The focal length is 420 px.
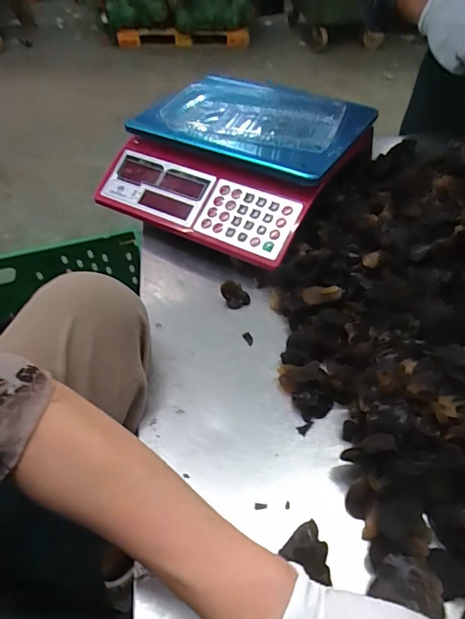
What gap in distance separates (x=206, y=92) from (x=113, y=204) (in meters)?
0.198

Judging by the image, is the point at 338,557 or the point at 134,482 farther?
the point at 338,557

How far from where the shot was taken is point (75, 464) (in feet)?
0.771

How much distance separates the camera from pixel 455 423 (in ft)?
1.074

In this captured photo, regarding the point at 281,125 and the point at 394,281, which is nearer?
the point at 394,281

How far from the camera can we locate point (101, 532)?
0.773 ft

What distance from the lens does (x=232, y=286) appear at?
48.9 centimetres

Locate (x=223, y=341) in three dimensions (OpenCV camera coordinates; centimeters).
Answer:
(-1.0, 3.5, 46.2)

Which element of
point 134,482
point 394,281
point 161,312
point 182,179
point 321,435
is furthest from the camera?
point 182,179

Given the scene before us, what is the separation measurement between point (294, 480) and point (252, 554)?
122mm

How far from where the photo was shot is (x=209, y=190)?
1.776 feet

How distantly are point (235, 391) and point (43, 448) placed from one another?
0.705 ft

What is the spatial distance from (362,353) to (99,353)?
0.239 meters

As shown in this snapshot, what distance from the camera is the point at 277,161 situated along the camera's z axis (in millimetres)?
518

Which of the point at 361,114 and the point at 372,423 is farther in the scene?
the point at 361,114

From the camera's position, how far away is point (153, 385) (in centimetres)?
42.1

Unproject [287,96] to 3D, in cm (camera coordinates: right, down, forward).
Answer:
(7.5, -29.3, 58.1)

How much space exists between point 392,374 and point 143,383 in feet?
0.715

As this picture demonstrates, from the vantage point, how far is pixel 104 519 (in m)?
0.235

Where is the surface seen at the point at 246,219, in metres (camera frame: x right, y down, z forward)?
(0.017, -0.111, 0.519)

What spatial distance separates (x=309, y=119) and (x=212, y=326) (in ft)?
1.007

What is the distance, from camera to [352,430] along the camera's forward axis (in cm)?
37.6

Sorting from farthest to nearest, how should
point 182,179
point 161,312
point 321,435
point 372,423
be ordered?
point 182,179 → point 161,312 → point 321,435 → point 372,423
